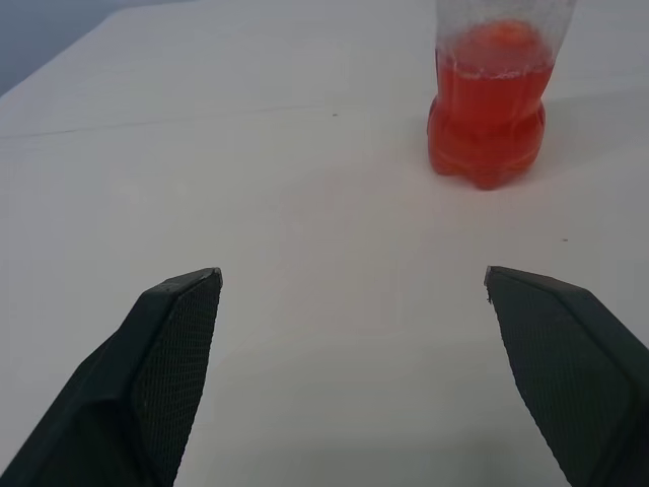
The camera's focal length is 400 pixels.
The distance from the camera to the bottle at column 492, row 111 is 0.192m.
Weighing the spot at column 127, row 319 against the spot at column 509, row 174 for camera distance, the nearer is the spot at column 127, row 319.
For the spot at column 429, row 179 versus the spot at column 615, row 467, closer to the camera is the spot at column 615, row 467.
